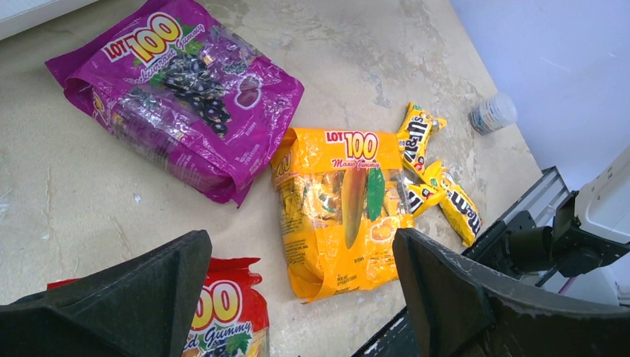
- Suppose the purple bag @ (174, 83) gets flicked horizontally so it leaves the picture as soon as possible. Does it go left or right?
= left
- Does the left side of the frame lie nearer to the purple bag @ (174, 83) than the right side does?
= yes
